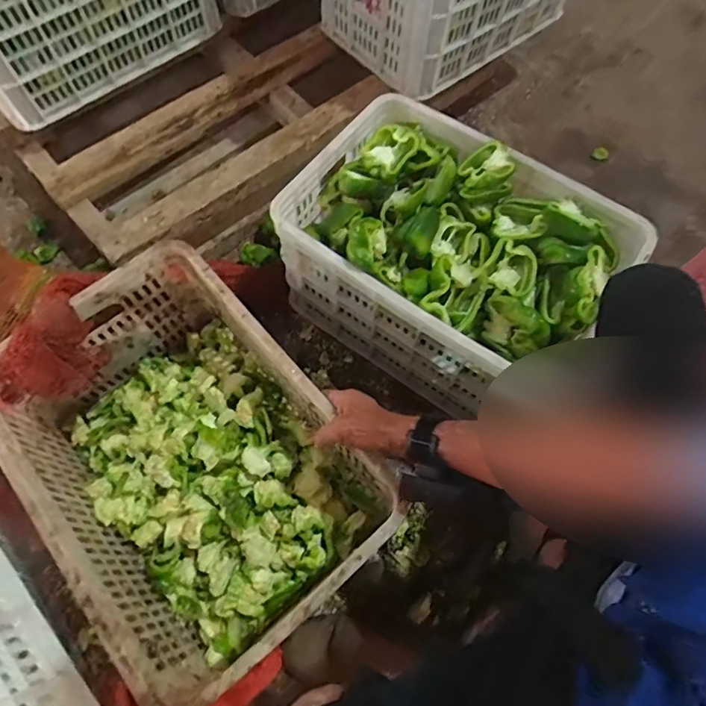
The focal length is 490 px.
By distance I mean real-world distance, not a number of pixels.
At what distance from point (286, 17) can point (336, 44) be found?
141 mm

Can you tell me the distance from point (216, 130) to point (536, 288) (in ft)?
2.584

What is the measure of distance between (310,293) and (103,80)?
62.6 centimetres

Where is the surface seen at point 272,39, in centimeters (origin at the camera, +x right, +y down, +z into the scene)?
(-19.5, -75.6, 117.8)

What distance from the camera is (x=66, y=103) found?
97.0 cm

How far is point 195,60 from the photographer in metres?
1.223

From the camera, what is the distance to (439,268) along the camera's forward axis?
2.327 feet

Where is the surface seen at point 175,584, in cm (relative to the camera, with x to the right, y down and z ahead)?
(-25.2, 32.9, 69.3)

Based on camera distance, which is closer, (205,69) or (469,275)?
(469,275)

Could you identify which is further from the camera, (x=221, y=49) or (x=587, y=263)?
(x=221, y=49)

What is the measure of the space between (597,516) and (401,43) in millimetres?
927

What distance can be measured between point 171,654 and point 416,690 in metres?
0.372

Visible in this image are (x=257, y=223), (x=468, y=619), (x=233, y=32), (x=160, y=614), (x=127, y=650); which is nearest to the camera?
(x=127, y=650)

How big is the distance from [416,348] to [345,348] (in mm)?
207

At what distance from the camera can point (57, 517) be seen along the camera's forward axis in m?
0.583

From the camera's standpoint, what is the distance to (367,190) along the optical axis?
76.8cm

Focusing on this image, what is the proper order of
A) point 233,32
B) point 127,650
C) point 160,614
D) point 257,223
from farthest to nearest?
point 233,32
point 257,223
point 160,614
point 127,650

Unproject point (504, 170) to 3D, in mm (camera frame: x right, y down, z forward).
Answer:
(237, -285, 764)

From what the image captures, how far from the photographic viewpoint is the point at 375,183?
0.753 m

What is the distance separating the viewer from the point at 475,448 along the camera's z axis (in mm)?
491

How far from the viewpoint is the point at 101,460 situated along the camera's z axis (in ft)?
2.558

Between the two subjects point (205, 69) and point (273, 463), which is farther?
point (205, 69)

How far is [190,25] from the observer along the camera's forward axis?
1020mm
